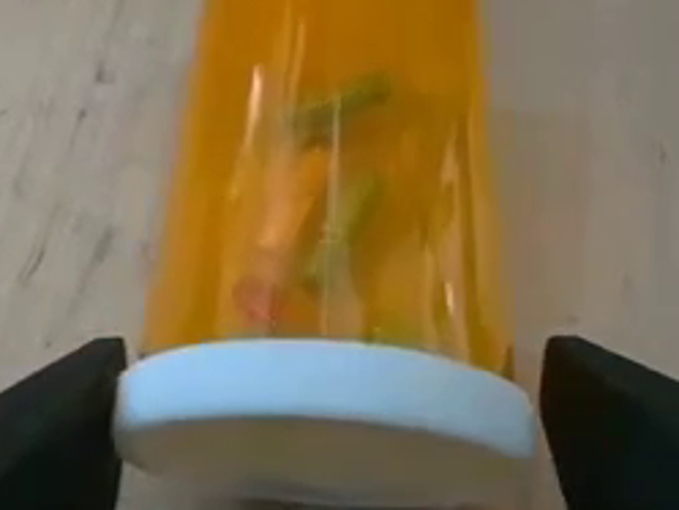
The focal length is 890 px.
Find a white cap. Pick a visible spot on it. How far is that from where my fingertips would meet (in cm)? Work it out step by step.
Where the fingertips would meet: pixel (343, 370), depth ~ 11.0 cm
White cap: pixel (342, 424), depth ~ 8.0 cm
Ahead = object depth - fingertip depth = 8.0 - 11.0 = -3.0 cm
Right of the fingertips ~ -0.3 cm
Down from the fingertips ~ 0.0 cm
Distance = sqrt(ahead**2 + right**2 + down**2) = sqrt((-3.0)**2 + (-0.3)**2 + 0.0**2) = 3.0 cm
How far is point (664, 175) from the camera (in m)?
0.14
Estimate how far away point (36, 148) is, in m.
0.13
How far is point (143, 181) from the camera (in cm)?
13.3
